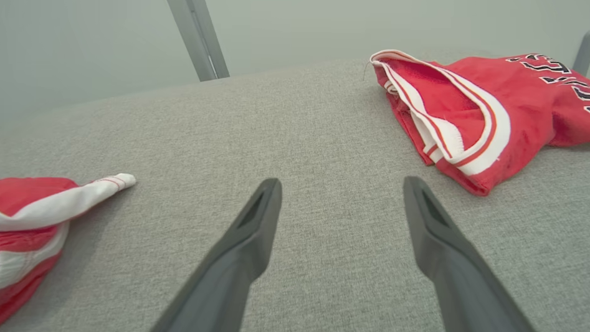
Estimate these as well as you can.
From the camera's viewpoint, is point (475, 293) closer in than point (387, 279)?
Yes
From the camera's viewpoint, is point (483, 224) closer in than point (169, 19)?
Yes
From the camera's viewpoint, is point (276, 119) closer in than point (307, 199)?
No
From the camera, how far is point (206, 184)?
25.7 cm.
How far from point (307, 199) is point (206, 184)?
That's roughly 8.6 cm.
